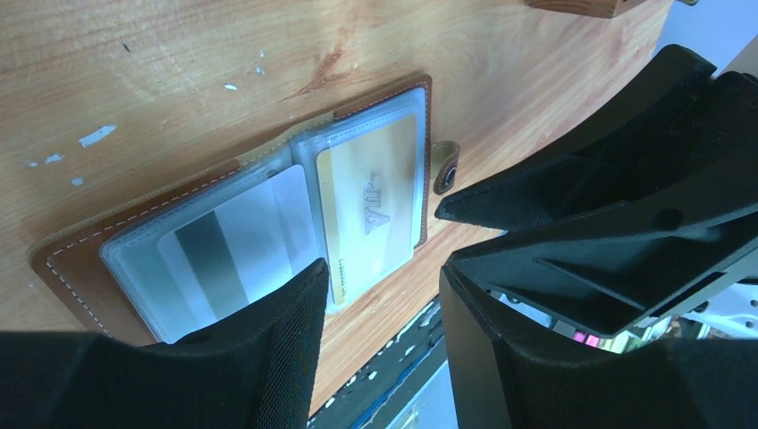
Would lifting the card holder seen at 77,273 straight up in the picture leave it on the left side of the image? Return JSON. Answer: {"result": "yes"}
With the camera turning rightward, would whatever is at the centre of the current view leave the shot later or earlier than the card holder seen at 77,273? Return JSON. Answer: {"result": "later"}
